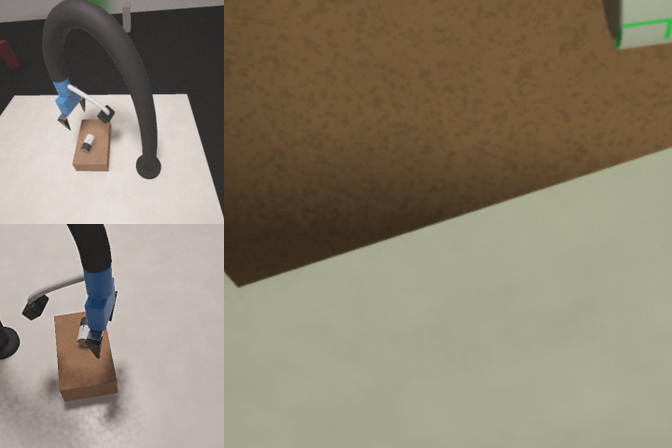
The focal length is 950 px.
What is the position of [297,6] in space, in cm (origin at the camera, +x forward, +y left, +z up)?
(16.1, 2.6, 3.7)

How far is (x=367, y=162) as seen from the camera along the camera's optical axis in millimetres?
185

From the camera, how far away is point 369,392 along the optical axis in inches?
13.37

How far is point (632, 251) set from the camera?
0.956 ft

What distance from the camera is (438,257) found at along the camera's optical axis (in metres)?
0.29

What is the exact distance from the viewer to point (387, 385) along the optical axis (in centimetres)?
33.7

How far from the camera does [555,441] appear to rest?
36.2 cm

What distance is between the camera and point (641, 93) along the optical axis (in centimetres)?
17.4

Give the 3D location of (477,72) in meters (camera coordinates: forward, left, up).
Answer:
(0.171, -0.005, 0.027)

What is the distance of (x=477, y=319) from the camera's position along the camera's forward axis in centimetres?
31.2

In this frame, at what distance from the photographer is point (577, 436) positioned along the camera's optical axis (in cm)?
36.0
